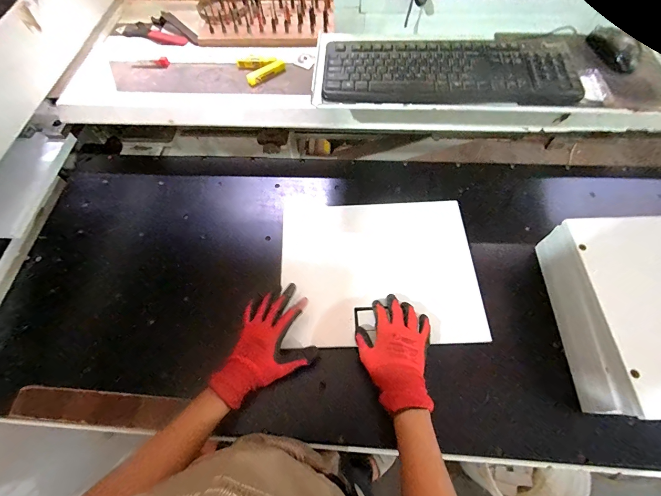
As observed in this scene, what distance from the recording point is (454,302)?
607 millimetres

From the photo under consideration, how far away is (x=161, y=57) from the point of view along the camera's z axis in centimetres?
75.3

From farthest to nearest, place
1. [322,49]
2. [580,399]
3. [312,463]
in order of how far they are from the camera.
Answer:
1. [322,49]
2. [580,399]
3. [312,463]

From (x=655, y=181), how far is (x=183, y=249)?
1072 millimetres

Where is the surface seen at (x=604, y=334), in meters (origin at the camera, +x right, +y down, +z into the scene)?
(0.410, 0.130, 0.478)

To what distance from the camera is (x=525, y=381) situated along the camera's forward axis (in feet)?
1.926

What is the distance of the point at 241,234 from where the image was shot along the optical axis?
27.27 inches

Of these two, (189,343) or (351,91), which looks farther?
(189,343)

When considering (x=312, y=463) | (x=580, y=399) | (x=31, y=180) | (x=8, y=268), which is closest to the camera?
(x=312, y=463)

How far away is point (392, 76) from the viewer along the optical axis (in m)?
0.563

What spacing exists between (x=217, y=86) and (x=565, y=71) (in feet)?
2.268

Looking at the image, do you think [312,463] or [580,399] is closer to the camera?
[312,463]

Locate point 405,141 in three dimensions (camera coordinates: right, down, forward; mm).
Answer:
(271, -384, 1149)

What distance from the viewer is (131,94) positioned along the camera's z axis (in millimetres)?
714

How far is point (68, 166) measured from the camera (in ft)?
2.638

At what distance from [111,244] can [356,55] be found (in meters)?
0.641

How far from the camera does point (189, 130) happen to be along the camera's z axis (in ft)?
3.632

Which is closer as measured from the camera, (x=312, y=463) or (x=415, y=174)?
(x=312, y=463)

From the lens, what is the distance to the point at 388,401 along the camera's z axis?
0.449 m

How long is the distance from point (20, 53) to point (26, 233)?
37.3cm

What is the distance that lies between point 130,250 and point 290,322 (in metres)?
0.414

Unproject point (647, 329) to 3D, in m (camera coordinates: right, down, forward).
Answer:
(0.448, 0.116, 0.452)

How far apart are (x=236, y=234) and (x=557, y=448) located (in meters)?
0.707
